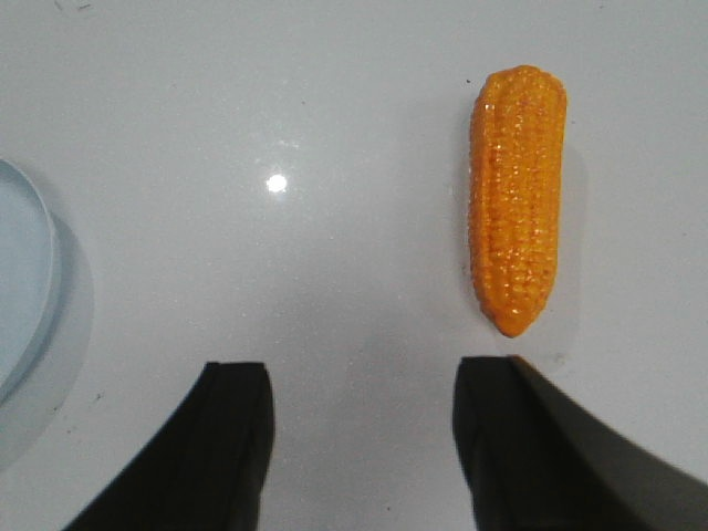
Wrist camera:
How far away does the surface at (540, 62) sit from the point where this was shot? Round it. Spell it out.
Thirty-three centimetres
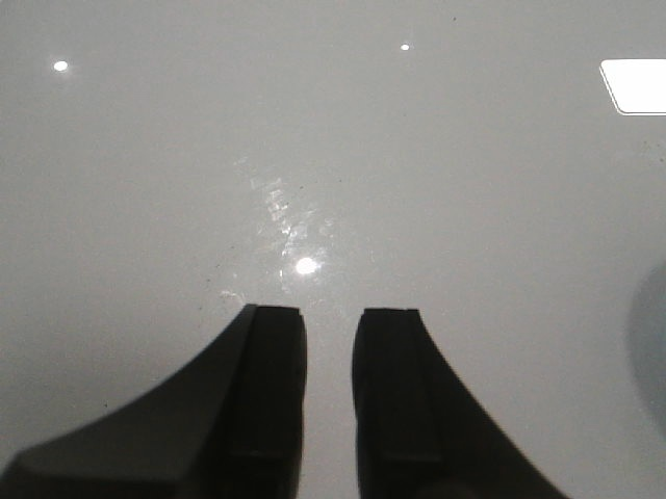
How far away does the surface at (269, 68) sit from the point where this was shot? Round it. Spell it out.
Forty-seven centimetres
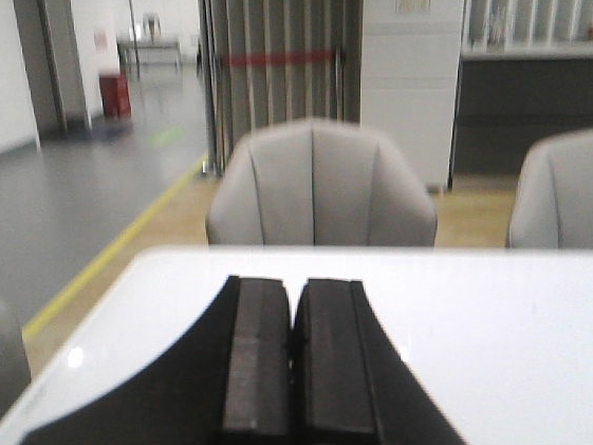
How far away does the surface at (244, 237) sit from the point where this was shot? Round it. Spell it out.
One hundred twelve centimetres
